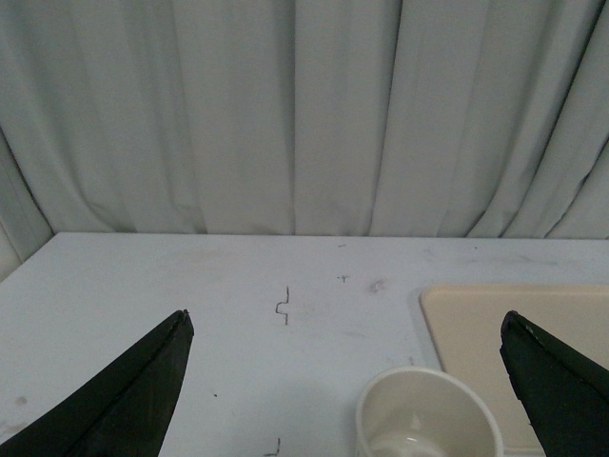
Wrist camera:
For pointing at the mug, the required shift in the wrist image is down.
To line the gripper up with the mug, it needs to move 4 in to the right.
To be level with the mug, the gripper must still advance 5 in.
